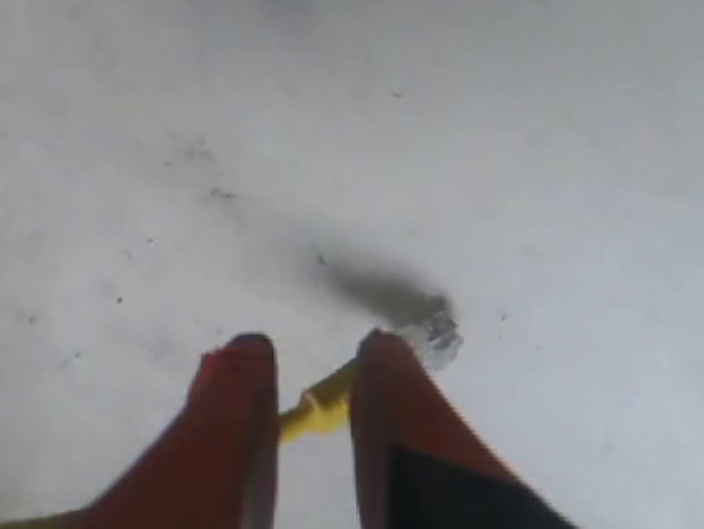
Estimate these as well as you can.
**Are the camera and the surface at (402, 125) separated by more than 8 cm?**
Yes

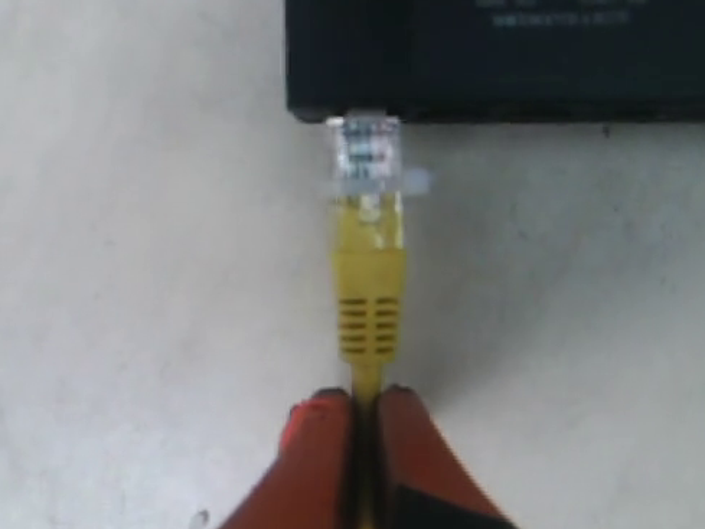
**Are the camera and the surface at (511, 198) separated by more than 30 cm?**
No

